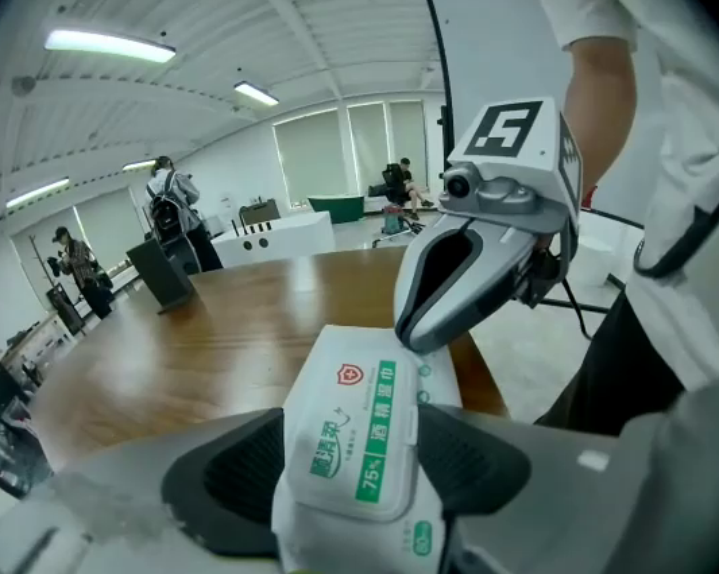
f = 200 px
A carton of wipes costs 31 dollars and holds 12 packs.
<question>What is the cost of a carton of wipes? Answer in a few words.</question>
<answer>31 dollars</answer>
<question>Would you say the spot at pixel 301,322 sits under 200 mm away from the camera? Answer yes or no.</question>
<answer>No</answer>
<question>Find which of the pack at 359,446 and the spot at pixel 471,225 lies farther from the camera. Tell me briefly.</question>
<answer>The spot at pixel 471,225.</answer>
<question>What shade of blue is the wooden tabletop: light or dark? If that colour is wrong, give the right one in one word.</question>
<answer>Brown</answer>
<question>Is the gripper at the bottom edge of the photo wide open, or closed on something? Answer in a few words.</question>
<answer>Closed on a wipes pack</answer>
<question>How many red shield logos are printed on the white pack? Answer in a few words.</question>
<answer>Just one</answer>
